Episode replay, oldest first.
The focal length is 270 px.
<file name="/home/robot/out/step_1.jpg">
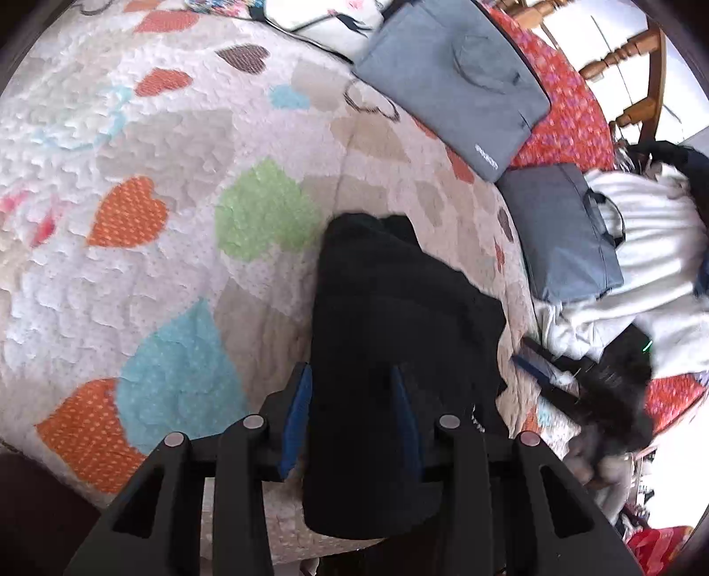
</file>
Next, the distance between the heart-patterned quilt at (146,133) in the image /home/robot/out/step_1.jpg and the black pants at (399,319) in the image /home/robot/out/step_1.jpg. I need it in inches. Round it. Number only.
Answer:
9
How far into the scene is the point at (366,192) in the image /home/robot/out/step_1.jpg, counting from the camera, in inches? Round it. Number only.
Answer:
10
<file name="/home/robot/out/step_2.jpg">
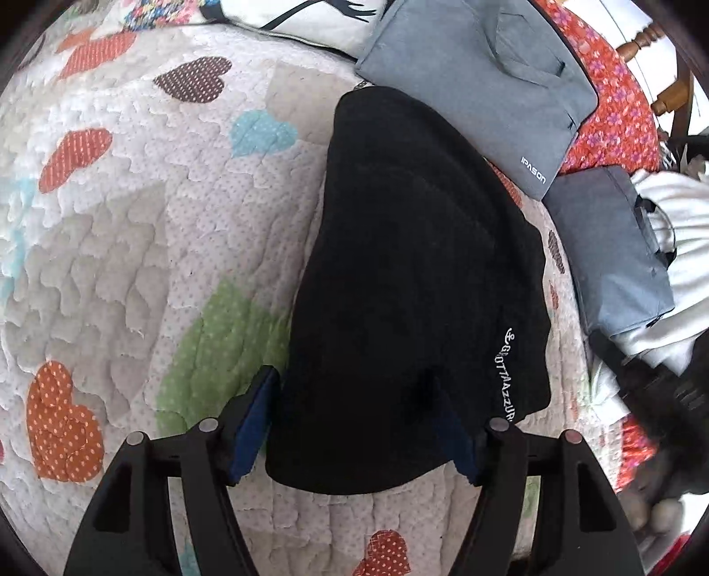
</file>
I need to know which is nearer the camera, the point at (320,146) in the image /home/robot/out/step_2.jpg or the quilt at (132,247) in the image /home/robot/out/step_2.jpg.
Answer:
quilt at (132,247) in the image /home/robot/out/step_2.jpg
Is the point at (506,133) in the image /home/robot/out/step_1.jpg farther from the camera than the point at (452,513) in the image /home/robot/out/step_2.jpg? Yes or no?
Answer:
yes
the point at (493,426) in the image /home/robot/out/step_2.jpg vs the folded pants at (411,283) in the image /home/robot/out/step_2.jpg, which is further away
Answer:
folded pants at (411,283) in the image /home/robot/out/step_2.jpg
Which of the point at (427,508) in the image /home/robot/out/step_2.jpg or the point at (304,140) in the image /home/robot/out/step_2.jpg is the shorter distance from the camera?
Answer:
point at (427,508) in the image /home/robot/out/step_2.jpg
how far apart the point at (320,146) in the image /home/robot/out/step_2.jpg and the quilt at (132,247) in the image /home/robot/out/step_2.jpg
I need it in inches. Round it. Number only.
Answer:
6
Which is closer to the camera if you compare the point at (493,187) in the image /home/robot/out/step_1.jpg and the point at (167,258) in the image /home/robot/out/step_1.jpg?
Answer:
point at (167,258) in the image /home/robot/out/step_1.jpg
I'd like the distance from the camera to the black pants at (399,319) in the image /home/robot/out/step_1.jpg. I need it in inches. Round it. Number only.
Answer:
6
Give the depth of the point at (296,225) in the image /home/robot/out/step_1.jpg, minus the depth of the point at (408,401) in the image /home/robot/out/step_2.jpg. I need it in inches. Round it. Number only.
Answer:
3
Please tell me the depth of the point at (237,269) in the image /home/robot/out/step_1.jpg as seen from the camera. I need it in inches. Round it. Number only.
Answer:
6
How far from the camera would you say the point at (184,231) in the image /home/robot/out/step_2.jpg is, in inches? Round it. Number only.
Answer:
5
